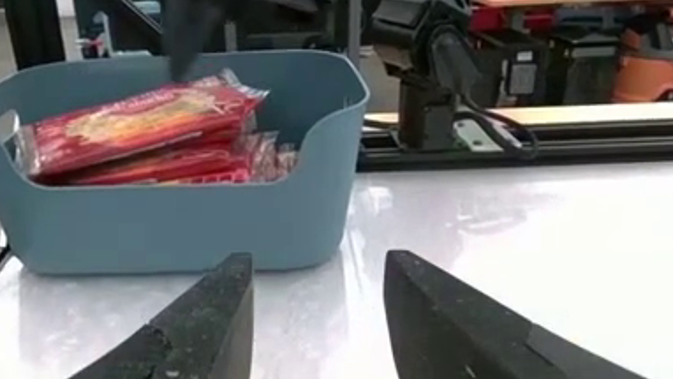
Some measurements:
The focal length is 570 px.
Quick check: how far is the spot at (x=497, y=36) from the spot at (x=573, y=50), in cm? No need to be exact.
about 35 cm

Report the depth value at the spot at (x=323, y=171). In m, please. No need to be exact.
about 0.35 m

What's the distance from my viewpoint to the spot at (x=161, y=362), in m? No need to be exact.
about 0.06 m

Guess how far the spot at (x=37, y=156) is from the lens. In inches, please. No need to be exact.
about 14 in

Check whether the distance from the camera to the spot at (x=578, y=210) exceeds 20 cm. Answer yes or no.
yes

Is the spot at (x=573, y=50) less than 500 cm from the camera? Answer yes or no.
yes

